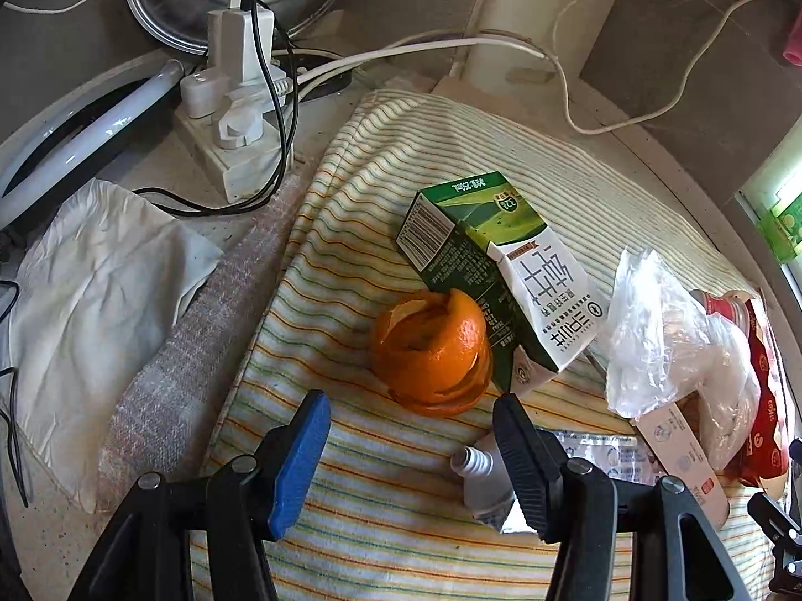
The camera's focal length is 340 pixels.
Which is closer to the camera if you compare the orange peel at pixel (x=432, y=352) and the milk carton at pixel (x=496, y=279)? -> the orange peel
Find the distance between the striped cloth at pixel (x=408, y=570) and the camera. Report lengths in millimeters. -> 122 millimeters
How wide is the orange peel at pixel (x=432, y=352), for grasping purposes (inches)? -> 2.0 inches
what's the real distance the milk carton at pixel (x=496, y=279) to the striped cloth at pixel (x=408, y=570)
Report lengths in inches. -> 5.6 inches
